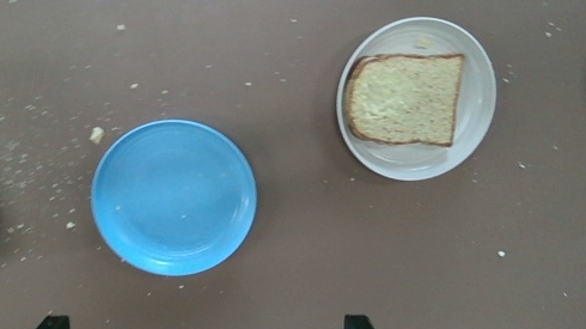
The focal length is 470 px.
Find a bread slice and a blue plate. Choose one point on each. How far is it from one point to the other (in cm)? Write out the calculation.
Bread slice: pixel (400, 96), depth ≈ 55.5 cm
Blue plate: pixel (175, 183), depth ≈ 57.8 cm
Offset in the image plane ≈ 29.3 cm
Depth offset = 57.8 - 55.5 = 2.3 cm
Total distance = √(offset in the image plane² + depth offset²) = √(29.3² + 2.3²) = 29.4 cm
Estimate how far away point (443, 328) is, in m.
0.651
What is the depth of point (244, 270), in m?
0.613
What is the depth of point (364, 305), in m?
0.636
